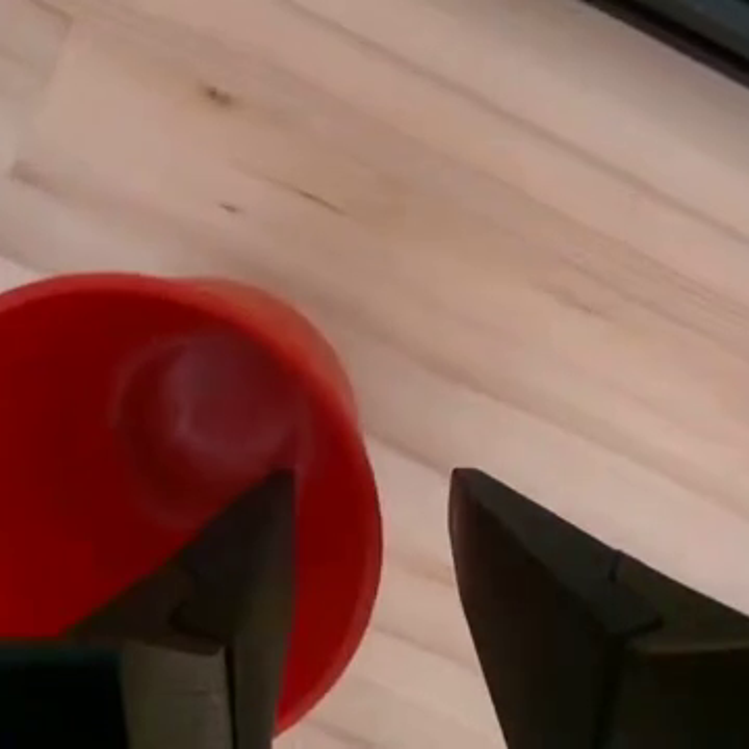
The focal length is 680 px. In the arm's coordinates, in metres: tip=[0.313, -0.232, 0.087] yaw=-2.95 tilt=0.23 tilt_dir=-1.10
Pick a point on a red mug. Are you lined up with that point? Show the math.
Red mug: at (113, 394)
Spot straight below the gripper: (375, 401)
Offset right in the picture ≈ -0.070 m
Offset up in the picture ≈ 0.004 m
Picture right, in the arm's axes = (cos(yaw), sin(yaw)) = (cos(-2.95), sin(-2.95)) = (-0.982, -0.190)
Picture up, in the arm's axes = (-sin(yaw), cos(yaw)) = (0.190, -0.982)
Move = offset right × picture right + offset up × picture up = -0.070 × (-0.982, -0.190) + 0.004 × (0.190, -0.982) = (0.070, 0.009) m
New position = tip + move = (0.313, -0.232) + (0.070, 0.009) = (0.383, -0.223) m
Length of the move = √(0.070² + 0.009²) = 0.071 m
Lined up (within 0.02 m)? 0.071 ≥ 0.02, so no
